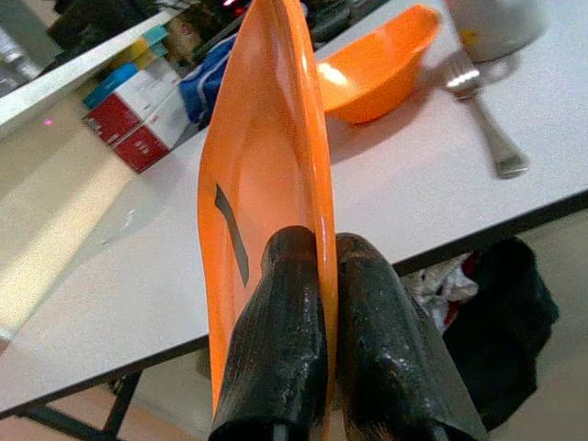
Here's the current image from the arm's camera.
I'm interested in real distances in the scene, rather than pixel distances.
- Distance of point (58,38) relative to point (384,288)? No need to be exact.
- 1345 millimetres
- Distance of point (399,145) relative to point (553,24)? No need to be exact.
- 158 millimetres
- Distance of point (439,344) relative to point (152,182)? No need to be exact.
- 880 millimetres
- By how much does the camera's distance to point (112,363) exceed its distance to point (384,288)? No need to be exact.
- 305 millimetres
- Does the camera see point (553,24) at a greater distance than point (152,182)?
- nope
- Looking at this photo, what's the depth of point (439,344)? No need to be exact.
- 63 millimetres
